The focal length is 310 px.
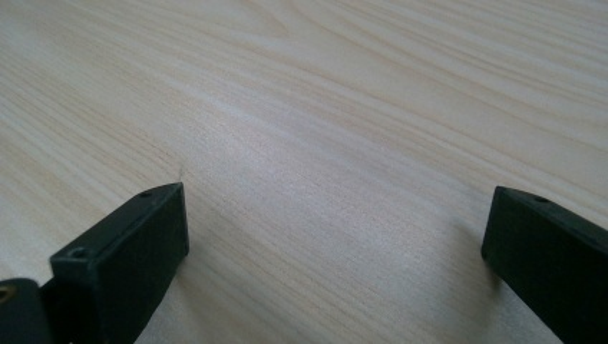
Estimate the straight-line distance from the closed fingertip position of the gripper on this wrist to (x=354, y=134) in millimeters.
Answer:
24

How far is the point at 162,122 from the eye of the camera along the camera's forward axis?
12.0 cm

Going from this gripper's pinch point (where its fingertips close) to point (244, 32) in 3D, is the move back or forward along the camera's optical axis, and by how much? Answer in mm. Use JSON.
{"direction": "forward", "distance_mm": 31}

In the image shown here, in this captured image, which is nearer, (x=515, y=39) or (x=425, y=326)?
(x=425, y=326)

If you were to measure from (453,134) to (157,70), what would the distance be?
0.406ft

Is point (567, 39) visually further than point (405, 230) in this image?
Yes

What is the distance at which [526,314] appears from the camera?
89 millimetres

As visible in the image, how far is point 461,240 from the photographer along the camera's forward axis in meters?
0.099

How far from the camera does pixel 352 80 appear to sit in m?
0.130

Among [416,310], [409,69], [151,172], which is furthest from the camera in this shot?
[409,69]

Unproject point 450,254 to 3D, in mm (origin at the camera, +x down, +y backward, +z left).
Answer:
(26, -97, -46)

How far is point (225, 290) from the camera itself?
0.303 ft

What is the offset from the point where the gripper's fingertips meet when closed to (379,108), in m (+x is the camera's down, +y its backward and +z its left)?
(-0.032, -0.011, -0.021)

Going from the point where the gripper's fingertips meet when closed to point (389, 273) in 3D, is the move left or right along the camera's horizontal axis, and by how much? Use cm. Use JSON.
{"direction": "right", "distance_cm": 1.7}

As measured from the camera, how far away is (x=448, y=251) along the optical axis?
98 millimetres

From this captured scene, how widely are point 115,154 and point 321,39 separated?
98 mm

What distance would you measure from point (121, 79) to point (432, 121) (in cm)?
12.9

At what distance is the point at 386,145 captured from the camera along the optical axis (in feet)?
0.379

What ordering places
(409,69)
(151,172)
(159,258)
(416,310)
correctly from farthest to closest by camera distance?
(409,69), (151,172), (416,310), (159,258)

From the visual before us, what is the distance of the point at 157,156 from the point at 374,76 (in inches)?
3.63

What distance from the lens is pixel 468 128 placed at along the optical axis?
0.391 feet

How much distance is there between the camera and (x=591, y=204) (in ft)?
0.343

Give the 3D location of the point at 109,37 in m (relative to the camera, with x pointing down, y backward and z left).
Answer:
(-0.061, -0.142, 0.089)

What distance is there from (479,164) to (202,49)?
0.123m

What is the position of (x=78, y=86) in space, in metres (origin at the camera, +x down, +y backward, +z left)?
(-0.035, -0.129, 0.094)

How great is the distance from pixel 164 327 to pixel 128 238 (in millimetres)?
44

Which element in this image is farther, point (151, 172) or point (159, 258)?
point (151, 172)
